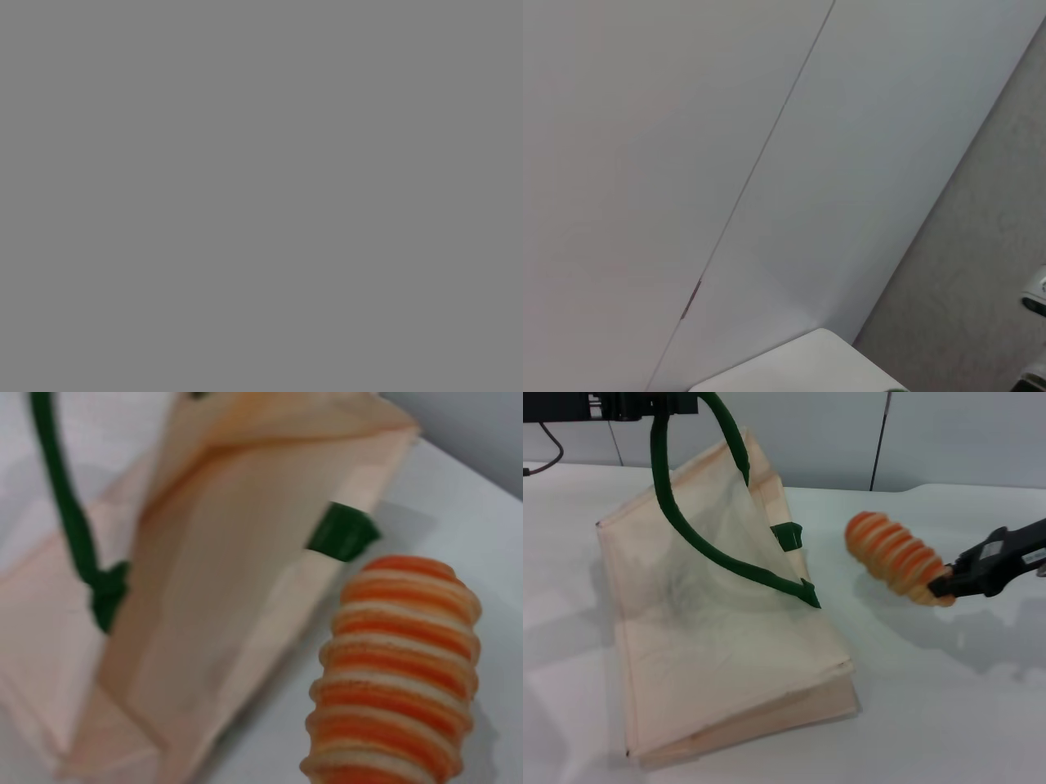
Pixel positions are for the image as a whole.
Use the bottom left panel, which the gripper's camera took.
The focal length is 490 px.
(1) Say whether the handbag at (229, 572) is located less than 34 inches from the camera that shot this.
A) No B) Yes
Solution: B)
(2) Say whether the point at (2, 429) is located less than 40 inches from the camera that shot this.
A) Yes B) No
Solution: A)
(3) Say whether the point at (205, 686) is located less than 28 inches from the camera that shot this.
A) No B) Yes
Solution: B)
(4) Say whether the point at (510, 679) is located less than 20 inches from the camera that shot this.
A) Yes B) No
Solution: A)
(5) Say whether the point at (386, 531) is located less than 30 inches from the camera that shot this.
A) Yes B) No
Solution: A)
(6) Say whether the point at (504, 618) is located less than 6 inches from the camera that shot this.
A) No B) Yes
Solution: A)
